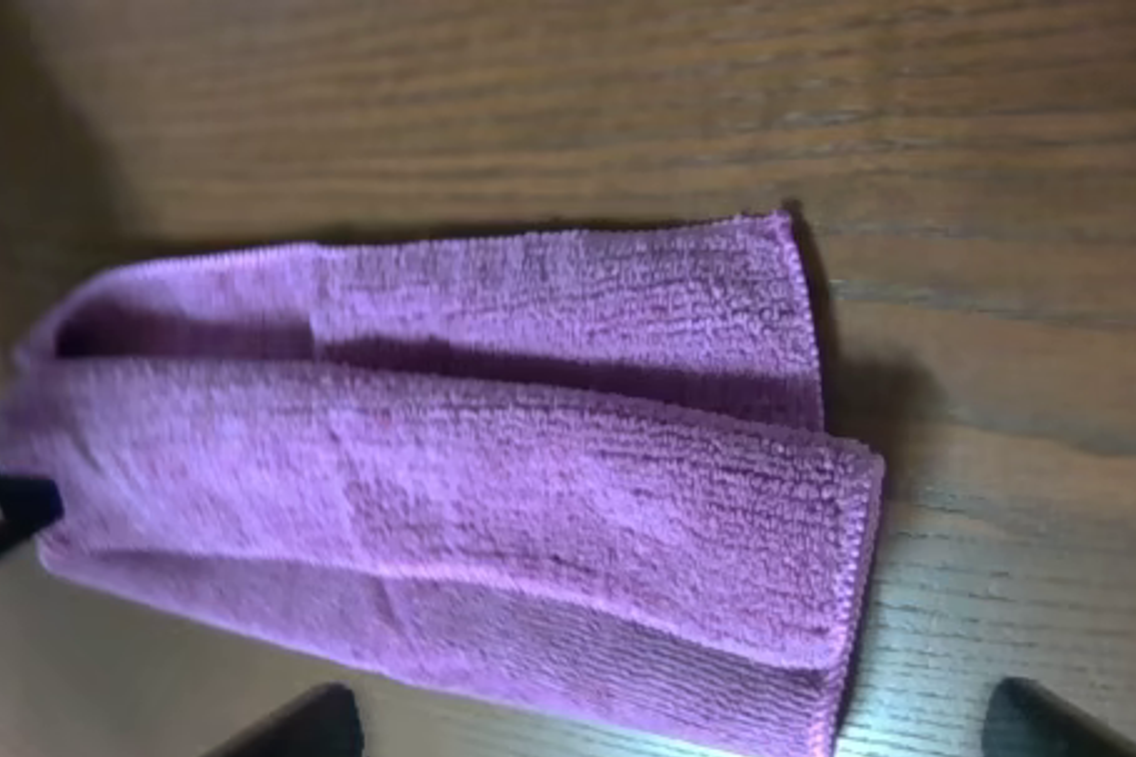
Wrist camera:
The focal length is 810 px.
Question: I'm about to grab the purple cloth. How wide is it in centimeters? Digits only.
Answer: 12.9

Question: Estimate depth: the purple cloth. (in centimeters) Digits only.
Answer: 20.8

